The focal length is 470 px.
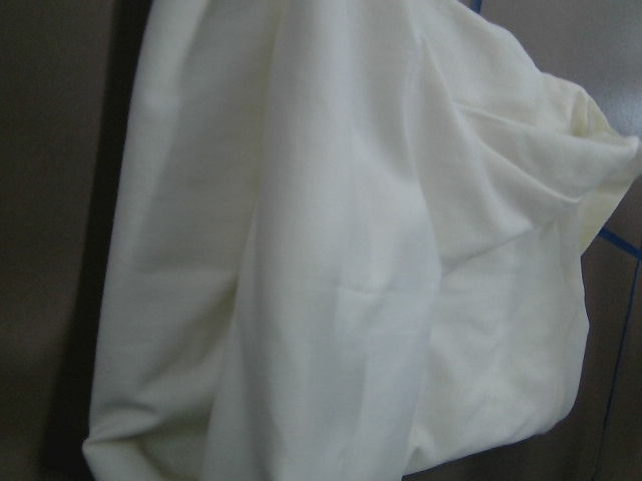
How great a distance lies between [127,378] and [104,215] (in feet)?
0.173

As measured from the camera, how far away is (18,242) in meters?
0.128

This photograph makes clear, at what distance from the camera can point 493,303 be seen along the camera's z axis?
0.973 ft

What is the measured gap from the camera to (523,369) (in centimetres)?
33.0

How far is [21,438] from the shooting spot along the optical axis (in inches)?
5.30

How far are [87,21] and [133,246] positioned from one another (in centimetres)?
6.6

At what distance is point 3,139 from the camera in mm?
122

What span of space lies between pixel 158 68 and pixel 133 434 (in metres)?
0.118

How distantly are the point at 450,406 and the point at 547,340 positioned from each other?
0.383ft

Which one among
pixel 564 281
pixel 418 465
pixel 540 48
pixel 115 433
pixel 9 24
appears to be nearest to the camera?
pixel 9 24

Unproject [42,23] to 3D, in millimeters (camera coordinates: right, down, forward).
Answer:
(-75, -59, 124)

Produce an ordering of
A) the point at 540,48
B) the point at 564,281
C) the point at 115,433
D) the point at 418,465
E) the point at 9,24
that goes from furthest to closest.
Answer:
the point at 564,281
the point at 540,48
the point at 418,465
the point at 115,433
the point at 9,24

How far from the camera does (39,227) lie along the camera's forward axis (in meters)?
0.130

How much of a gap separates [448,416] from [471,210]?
4.83 inches

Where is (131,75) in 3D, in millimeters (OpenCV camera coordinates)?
(-58, -52, 144)

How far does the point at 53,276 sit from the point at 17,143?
0.038 meters

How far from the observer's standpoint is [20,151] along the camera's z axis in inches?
4.92

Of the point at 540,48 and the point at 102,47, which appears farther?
the point at 540,48

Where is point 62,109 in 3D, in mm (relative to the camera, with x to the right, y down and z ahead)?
(-72, -37, 130)

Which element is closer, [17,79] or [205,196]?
[17,79]

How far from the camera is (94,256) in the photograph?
14.4 cm

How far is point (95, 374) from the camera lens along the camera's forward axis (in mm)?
145

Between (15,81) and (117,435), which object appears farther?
(117,435)
